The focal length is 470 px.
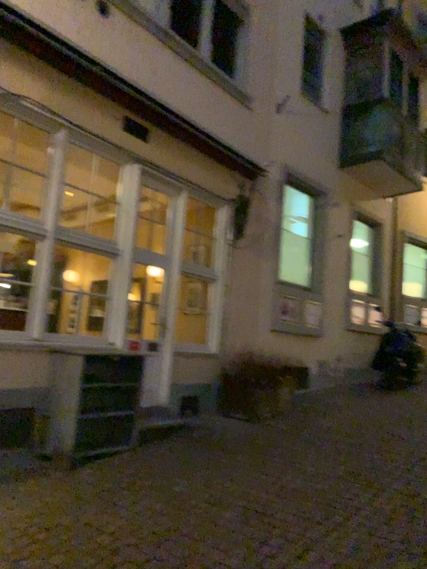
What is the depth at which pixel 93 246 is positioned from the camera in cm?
463

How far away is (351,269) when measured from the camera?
13.7 feet

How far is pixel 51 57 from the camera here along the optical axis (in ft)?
13.5

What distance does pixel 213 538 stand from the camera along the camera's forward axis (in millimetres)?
2711

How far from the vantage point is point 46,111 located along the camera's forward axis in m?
4.18

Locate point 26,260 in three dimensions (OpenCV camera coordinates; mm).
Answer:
(-1636, -161, 4172)

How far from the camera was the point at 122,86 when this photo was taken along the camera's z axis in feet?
14.9

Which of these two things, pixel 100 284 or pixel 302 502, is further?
pixel 100 284

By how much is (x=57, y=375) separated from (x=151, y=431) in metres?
1.22

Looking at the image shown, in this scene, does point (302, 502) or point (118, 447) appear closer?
point (302, 502)

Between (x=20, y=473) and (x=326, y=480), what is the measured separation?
2343 millimetres

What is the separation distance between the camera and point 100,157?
4824 millimetres

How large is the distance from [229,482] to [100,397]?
156 cm

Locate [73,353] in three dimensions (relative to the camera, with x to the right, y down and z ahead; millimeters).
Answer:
(-1204, 650, 4102)

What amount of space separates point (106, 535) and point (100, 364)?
6.42 feet

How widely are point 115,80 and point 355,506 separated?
4.10 m

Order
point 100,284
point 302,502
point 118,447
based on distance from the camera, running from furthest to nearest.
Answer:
point 100,284 > point 118,447 > point 302,502

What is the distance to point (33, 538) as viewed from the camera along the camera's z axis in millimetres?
2627

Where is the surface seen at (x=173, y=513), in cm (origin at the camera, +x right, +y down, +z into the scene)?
(-25, 151, 304)

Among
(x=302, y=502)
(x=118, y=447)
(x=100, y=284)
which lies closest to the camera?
(x=302, y=502)

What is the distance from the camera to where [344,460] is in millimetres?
4141

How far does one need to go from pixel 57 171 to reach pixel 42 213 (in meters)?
0.44
